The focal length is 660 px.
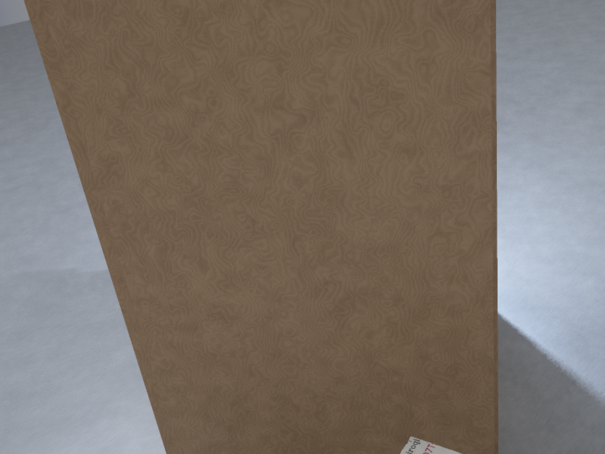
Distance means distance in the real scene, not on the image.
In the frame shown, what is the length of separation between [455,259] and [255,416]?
240mm

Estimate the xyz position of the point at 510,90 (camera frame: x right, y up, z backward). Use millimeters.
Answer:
(547, 358, -1738)

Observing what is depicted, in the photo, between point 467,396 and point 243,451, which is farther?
point 243,451

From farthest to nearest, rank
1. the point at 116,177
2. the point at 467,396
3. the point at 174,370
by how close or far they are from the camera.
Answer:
the point at 174,370
the point at 467,396
the point at 116,177

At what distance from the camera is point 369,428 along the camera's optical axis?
58.5 cm

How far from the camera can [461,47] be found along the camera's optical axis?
1.381 ft

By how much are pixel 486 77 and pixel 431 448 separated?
0.244 m

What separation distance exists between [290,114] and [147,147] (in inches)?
4.41

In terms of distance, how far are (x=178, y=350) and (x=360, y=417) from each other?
0.170 metres

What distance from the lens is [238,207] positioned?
0.500m

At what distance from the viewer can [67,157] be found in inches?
68.85

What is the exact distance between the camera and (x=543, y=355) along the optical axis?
804mm

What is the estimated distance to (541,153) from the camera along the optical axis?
134.3 cm

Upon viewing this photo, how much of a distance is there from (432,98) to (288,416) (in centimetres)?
31.3

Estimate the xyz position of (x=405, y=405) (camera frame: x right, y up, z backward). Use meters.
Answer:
(0.088, -0.152, -0.566)

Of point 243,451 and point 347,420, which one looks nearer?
point 347,420

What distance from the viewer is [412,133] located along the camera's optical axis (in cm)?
45.2

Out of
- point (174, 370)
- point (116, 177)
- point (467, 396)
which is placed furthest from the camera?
point (174, 370)

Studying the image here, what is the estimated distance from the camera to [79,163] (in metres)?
0.508

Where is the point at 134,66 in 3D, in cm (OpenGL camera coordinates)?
(-11.7, 11.2, -46.0)

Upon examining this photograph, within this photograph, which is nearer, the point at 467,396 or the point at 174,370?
the point at 467,396

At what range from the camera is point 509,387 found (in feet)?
2.506

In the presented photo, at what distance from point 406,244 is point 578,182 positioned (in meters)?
0.834
